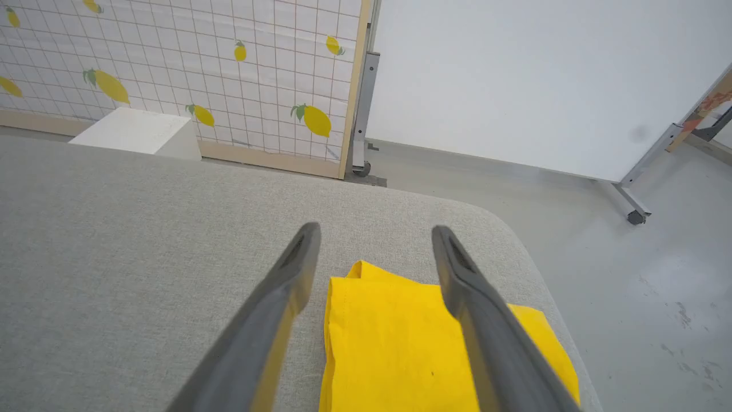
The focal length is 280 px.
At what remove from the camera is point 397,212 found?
0.38 meters

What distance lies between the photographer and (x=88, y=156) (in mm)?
347

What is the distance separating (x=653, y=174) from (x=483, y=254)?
1.63 meters

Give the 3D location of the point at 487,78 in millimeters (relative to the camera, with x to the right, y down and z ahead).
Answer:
(381, -399, 889)

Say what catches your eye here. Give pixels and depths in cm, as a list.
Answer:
- white box (134, 134): 73.1 cm

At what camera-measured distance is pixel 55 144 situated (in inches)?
13.97

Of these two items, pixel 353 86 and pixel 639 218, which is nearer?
pixel 353 86

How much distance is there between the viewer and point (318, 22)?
657 millimetres

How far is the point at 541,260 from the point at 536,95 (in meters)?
0.53

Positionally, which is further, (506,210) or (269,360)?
(506,210)

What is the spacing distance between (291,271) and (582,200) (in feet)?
4.44

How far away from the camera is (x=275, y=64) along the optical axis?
0.72 metres

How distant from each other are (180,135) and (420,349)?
860 mm

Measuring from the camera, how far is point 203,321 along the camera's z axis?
0.23m

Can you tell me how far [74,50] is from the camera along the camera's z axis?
69.8cm

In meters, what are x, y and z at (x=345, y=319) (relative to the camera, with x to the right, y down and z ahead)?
(-0.017, 0.088, 0.218)

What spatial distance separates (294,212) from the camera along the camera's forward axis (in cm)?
34.1

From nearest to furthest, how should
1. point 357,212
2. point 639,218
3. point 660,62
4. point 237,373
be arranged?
point 237,373 → point 357,212 → point 660,62 → point 639,218
